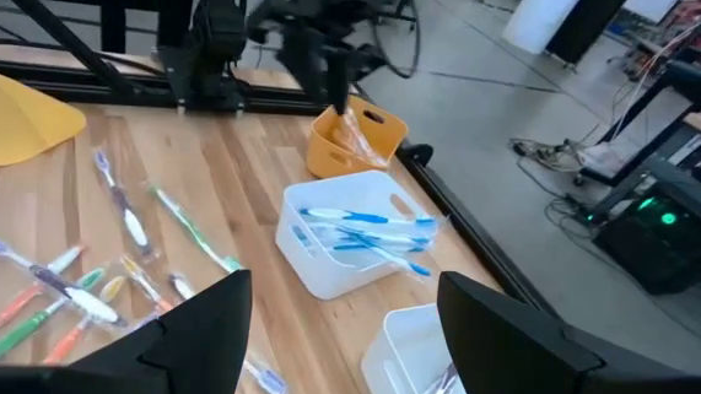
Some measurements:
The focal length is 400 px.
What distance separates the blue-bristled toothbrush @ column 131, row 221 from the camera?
48.6 cm
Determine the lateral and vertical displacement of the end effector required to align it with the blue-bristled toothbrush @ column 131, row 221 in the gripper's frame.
22.7 cm to the left and 11.8 cm down
